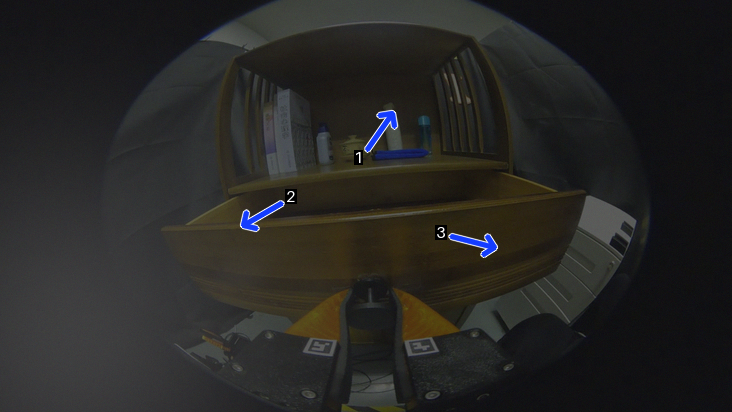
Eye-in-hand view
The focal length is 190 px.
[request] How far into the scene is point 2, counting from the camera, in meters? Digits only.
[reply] 0.130
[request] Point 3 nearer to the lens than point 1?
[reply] yes
